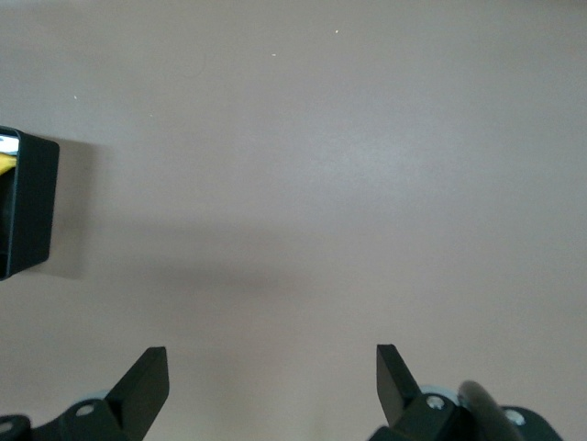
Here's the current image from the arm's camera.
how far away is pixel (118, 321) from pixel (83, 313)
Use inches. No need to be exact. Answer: 3
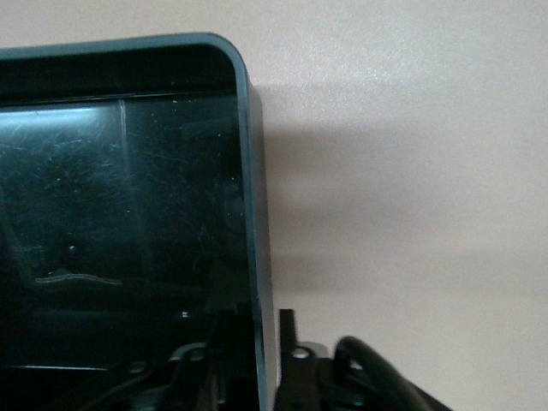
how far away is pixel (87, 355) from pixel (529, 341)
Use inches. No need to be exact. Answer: 14
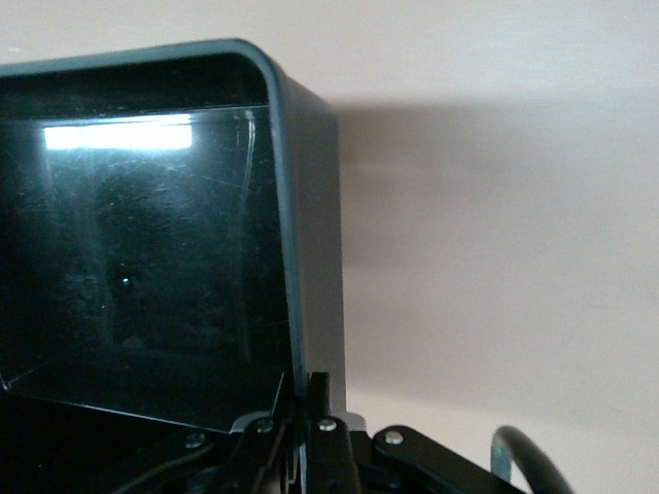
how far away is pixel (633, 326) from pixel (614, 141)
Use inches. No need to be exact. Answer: 6
